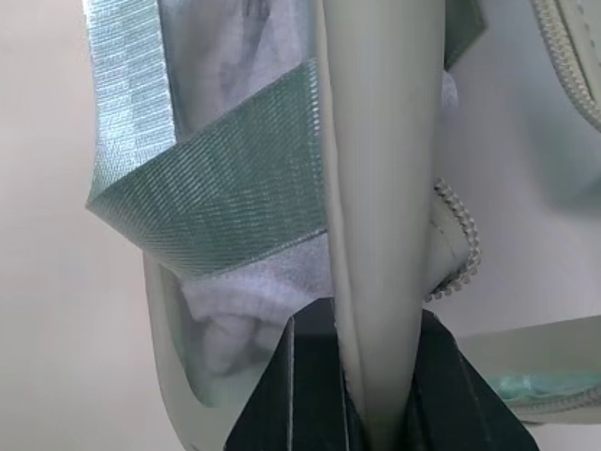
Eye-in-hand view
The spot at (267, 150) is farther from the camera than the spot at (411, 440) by 37 mm.
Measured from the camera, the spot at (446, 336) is 71 mm away.
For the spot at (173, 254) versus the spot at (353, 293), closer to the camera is the spot at (353, 293).
